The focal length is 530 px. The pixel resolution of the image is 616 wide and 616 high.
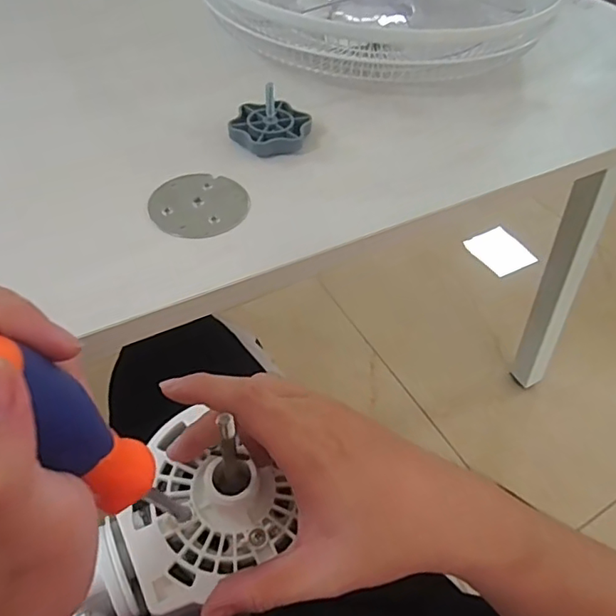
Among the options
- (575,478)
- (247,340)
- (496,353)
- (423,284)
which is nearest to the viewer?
(247,340)

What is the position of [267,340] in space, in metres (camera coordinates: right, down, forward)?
(-0.091, 0.070, 1.196)

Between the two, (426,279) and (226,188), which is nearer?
(226,188)

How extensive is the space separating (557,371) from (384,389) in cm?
40.6

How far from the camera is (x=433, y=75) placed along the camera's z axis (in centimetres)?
54.8

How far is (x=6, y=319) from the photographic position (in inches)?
6.19

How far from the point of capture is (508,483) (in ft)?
3.724

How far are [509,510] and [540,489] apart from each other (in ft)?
3.155

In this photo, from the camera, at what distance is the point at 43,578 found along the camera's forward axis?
0.518 ft

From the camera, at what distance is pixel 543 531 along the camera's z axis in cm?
28.3

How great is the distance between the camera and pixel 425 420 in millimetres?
1202

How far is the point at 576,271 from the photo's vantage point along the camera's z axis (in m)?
1.006

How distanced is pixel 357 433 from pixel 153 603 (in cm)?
13.3

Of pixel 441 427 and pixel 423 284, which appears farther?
pixel 423 284

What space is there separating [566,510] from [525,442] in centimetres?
14.7

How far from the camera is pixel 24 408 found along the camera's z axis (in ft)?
0.453

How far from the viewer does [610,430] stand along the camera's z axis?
122.6 cm

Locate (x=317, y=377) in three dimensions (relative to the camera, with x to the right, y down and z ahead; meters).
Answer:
(0.021, 0.157, 1.225)

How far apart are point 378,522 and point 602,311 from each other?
4.359 feet

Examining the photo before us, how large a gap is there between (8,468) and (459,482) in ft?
0.717

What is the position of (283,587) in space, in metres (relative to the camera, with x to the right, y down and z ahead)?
(-0.012, 0.136, 0.270)

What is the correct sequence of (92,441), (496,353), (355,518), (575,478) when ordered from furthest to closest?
(496,353), (575,478), (355,518), (92,441)

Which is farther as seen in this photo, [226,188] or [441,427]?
[441,427]
